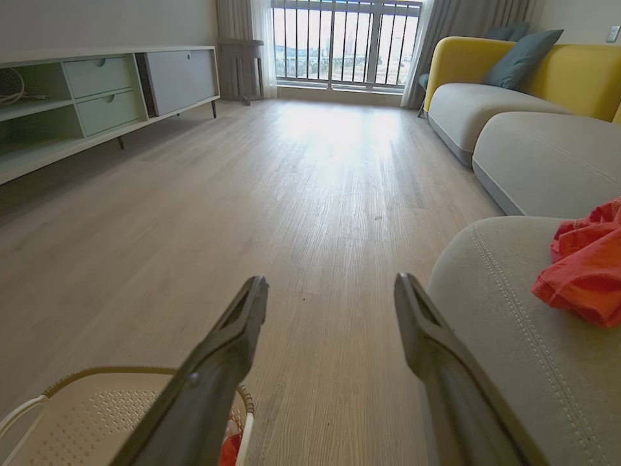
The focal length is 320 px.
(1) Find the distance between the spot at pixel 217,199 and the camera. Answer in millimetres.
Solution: 1343 millimetres
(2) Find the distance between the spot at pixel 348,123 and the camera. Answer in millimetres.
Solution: 2602 millimetres
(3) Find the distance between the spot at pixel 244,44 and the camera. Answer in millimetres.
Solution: 3069 millimetres
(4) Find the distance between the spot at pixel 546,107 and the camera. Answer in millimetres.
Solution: 1492 millimetres
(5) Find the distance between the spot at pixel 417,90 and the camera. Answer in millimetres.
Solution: 3272 millimetres
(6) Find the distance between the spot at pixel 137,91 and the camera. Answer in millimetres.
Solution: 1685 millimetres
